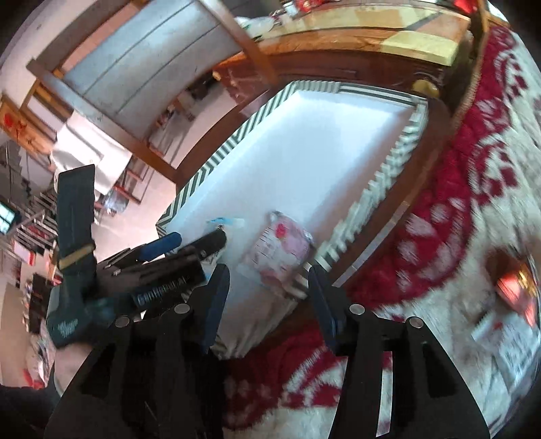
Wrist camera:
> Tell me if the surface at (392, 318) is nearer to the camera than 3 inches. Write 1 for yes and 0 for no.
0
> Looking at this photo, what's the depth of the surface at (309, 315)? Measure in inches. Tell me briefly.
Close to 6.7 inches.
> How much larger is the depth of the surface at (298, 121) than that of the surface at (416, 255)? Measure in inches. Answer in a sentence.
Depth difference is 5.4 inches.
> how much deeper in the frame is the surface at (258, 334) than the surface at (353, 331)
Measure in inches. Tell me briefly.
3.2 inches farther.
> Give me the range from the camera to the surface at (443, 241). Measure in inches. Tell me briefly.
5.3 inches or so.
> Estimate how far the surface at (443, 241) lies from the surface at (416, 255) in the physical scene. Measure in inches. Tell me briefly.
Close to 1.2 inches.
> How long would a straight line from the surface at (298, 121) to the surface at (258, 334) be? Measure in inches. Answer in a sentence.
I'd say 11.0 inches.
